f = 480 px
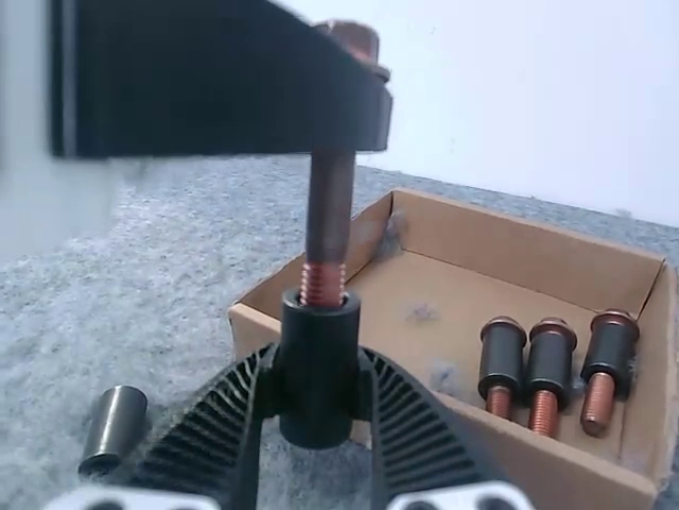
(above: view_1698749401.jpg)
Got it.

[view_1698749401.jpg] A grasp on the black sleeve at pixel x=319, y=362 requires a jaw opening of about 21 millimetres.
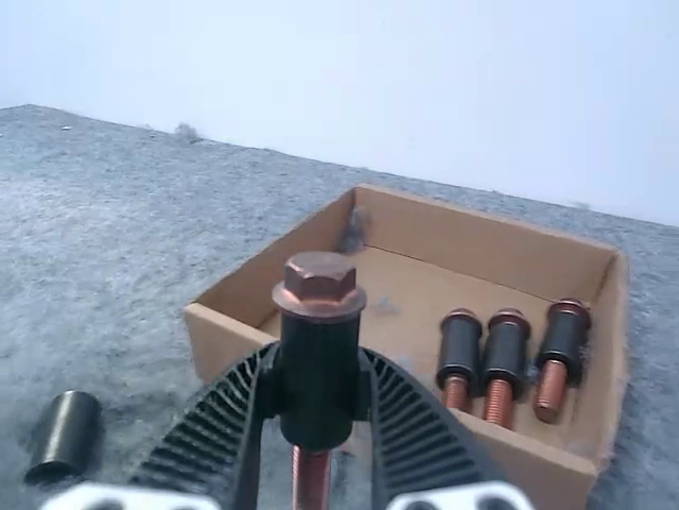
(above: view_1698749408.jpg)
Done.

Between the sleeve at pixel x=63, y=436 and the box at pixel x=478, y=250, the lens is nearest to the sleeve.
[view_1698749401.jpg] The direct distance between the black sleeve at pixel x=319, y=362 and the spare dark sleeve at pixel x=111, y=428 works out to 115 millimetres.
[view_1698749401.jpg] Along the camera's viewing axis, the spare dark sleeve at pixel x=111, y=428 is 179 millimetres out.
